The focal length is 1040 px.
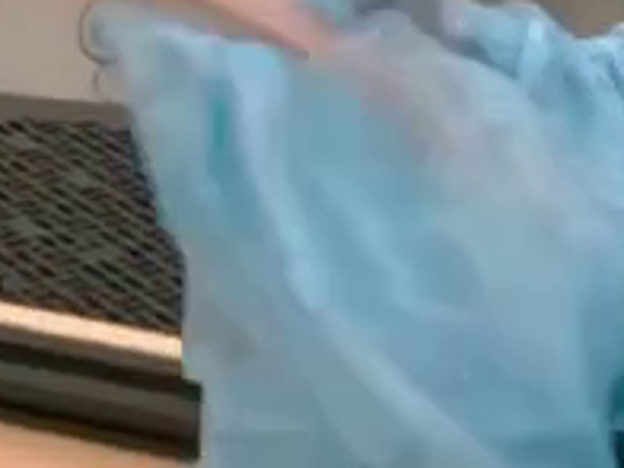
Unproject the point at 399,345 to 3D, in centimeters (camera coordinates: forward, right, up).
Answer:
(9.2, 0.8, -1.0)

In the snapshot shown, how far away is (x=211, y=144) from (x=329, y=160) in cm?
1.2

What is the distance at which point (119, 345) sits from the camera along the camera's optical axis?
314 mm

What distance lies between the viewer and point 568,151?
0.343ft

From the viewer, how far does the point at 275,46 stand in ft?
0.358

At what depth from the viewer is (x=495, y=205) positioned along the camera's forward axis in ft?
0.318

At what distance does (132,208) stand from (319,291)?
594 mm

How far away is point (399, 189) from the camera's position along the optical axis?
0.327 feet

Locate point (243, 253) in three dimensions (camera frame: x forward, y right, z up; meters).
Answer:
(0.102, -0.006, -0.002)

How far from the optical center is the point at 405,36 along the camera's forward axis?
113 mm

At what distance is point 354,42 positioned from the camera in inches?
4.35

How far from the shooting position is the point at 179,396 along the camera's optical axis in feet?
0.983

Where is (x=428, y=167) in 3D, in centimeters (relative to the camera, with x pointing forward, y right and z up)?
(10.0, 1.1, 0.6)

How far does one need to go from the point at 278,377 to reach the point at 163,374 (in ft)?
0.686

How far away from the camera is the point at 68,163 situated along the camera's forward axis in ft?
2.333

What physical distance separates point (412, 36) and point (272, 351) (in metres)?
0.038

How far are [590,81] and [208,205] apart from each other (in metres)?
0.044
